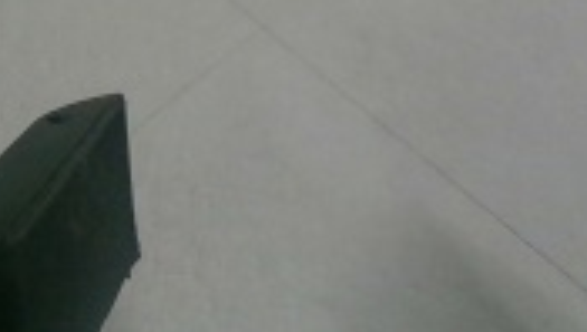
- If you measured straight from the surface at [55, 192] to the surface at [384, 28] with a ruler, what would you get (mm)? Number only.
= 108
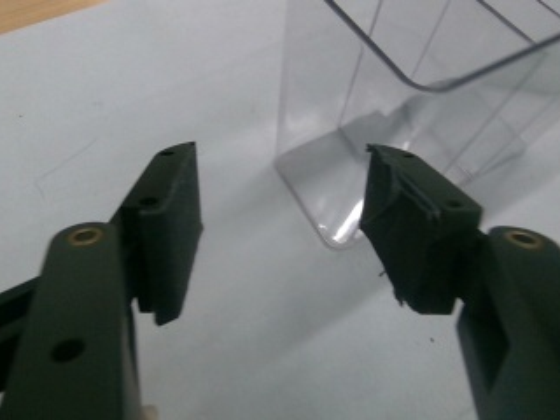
- If you measured straight from the surface at [237, 174] to the surface at [154, 42] with a ruler, what would you get (mm)? Number only.
= 109
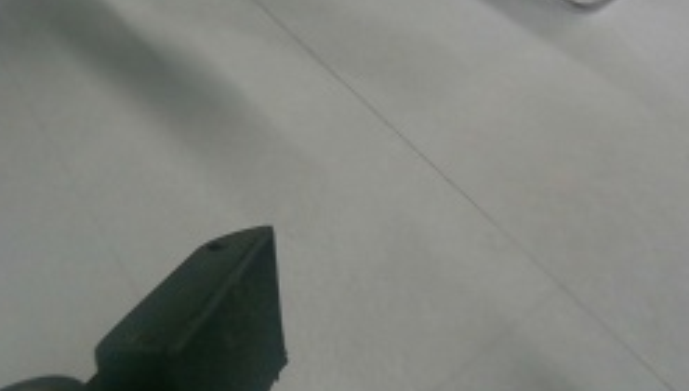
- If you measured straight from the surface at [400, 99] to the surface at [68, 51] with a ruler, what would you get (mm)? Number only.
= 135
